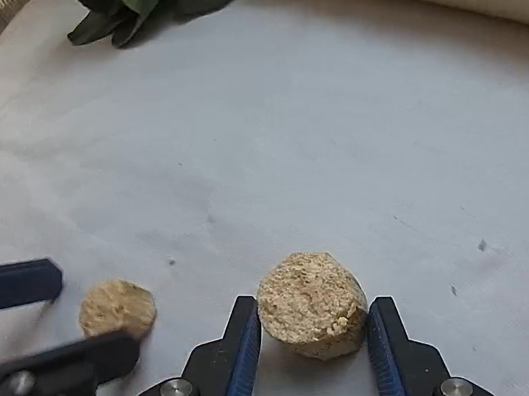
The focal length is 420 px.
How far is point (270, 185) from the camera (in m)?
0.16
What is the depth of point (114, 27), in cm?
27.6
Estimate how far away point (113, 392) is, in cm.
12.9
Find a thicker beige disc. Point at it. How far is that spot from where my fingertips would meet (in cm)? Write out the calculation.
Where the fingertips would meet: pixel (309, 319), depth ≈ 12.9 cm
Thicker beige disc: pixel (312, 315), depth ≈ 11.3 cm
Forward = object depth − fingertip depth = 11.3 − 12.9 = -1.6 cm
Right of the fingertips ≈ 0.1 cm
Down from the fingertips ≈ -0.6 cm
Total distance = √(forward² + right² + down²) = √((-1.6)² + 0.1² + (-0.6)²) = 1.7 cm
